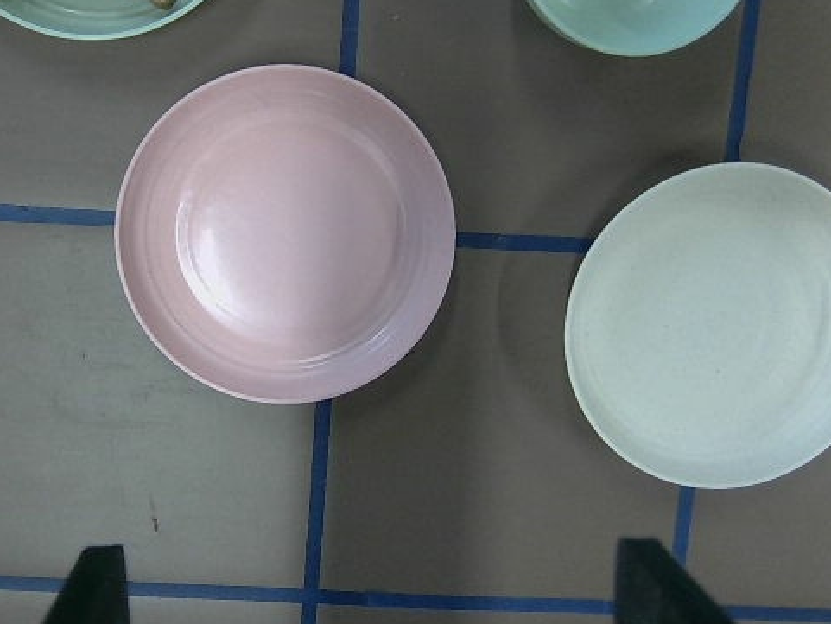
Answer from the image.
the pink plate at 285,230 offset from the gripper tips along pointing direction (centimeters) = 34
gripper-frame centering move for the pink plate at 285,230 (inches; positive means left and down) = [1, -2]
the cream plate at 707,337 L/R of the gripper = right
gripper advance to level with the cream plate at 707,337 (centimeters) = 34
